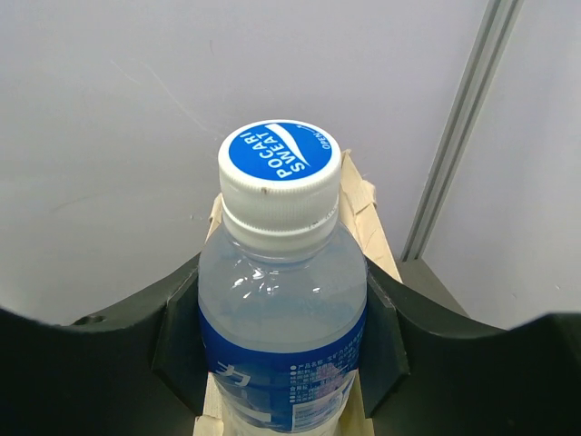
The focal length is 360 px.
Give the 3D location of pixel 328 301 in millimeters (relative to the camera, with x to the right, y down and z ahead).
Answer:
(10, 22, 94)

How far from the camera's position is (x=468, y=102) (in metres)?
0.528

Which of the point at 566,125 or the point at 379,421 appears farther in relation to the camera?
the point at 566,125

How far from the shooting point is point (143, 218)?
52.0 centimetres

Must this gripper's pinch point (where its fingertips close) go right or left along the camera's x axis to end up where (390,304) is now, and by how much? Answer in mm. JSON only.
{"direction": "right", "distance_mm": 28}

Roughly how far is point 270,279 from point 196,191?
1.478 ft

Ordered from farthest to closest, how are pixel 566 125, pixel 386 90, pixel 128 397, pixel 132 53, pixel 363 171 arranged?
1. pixel 363 171
2. pixel 386 90
3. pixel 566 125
4. pixel 132 53
5. pixel 128 397

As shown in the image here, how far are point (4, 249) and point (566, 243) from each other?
74.5cm

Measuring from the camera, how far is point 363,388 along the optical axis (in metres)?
0.118

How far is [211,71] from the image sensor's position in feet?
1.399

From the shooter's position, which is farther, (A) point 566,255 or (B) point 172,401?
(A) point 566,255

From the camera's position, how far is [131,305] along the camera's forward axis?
0.085 meters

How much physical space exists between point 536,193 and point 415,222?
0.792ft

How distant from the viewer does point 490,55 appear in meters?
0.492

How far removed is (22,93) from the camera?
15.10 inches

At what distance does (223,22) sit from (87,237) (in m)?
0.351

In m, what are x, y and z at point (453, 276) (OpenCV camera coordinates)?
(0.299, 0.109, 0.655)

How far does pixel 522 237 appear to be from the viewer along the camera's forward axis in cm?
50.3

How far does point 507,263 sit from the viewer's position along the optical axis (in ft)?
1.751

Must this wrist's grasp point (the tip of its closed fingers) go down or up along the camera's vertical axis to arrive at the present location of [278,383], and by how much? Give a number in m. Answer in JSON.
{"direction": "down", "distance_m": 0.028}

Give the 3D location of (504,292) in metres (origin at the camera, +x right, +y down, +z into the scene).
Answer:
(0.331, 0.117, 0.549)

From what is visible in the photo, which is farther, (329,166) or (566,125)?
(566,125)

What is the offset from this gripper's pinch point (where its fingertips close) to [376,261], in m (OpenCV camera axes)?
(0.080, 0.022, 0.176)

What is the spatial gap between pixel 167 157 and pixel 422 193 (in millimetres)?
449

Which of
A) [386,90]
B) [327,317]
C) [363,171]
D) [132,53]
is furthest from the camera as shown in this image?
[363,171]

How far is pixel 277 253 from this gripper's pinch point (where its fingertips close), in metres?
0.064

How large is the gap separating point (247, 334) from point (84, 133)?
432mm
